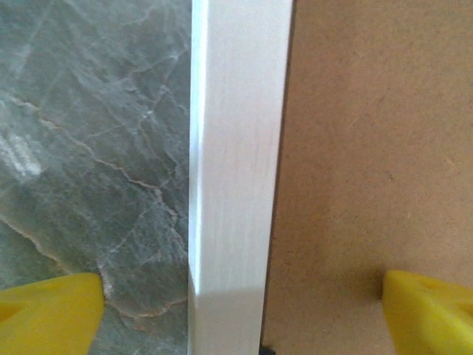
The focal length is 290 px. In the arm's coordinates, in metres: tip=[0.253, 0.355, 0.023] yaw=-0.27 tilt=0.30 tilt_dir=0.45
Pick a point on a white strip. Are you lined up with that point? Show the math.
White strip: at (240, 37)
Where the gripper would land: (240, 283)
Offset right in the picture ≈ -0.004 m
Offset up in the picture ≈ 0.071 m
Picture right, in the arm's axes = (cos(yaw), sin(yaw)) = (cos(-0.27), sin(-0.27)) = (0.964, -0.267)
Picture up, in the arm's axes = (-sin(yaw), cos(yaw)) = (0.267, 0.964)
Move = offset right × picture right + offset up × picture up = -0.004 × (0.964, -0.267) + 0.071 × (0.267, 0.964) = (0.015, 0.070) m
Target = tip + move = (0.253, 0.355) + (0.015, 0.070) = (0.268, 0.425) m
Length of the move = √(0.015² + 0.070²) = 0.072 m
Lined up (within 0.02 m)? 0.072 ≥ 0.02, so no
